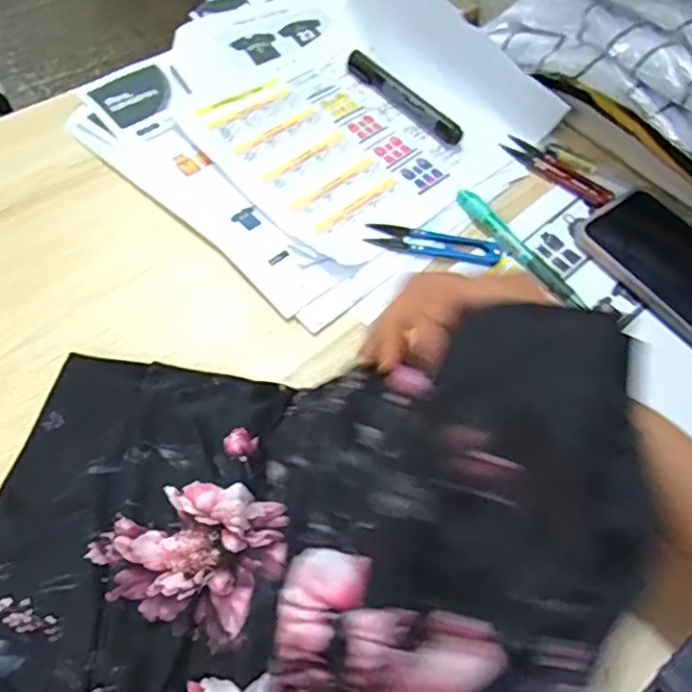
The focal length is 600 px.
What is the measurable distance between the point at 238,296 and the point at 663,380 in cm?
31.9

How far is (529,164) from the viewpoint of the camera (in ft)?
1.665

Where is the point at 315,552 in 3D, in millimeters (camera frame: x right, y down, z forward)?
(-15, 98, 282)

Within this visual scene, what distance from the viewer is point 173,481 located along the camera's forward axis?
331 mm

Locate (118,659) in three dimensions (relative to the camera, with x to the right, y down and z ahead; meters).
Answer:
(-0.110, 0.152, 0.289)

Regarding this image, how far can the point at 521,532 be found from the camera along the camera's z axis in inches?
8.22

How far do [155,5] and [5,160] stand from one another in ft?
5.924

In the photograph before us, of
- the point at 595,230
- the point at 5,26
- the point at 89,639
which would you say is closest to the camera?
the point at 89,639

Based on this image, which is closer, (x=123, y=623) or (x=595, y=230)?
(x=123, y=623)

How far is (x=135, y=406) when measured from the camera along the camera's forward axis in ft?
1.173

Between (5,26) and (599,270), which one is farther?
(5,26)

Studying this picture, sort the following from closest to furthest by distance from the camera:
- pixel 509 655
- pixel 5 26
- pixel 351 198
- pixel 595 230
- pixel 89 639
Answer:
pixel 509 655 < pixel 89 639 < pixel 351 198 < pixel 595 230 < pixel 5 26

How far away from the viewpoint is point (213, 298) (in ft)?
1.389

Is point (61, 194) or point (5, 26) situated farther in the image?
point (5, 26)

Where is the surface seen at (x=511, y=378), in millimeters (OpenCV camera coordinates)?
(64, 13, 230)

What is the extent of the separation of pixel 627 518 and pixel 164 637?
0.227 metres

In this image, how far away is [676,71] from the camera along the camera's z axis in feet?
1.343

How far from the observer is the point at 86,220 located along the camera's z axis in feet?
1.466

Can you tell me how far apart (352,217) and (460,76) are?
17.7 centimetres

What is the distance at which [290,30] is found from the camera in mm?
565

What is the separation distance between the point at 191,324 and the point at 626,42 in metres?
0.368

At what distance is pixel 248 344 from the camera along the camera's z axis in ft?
1.340

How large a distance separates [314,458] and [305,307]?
0.139 meters
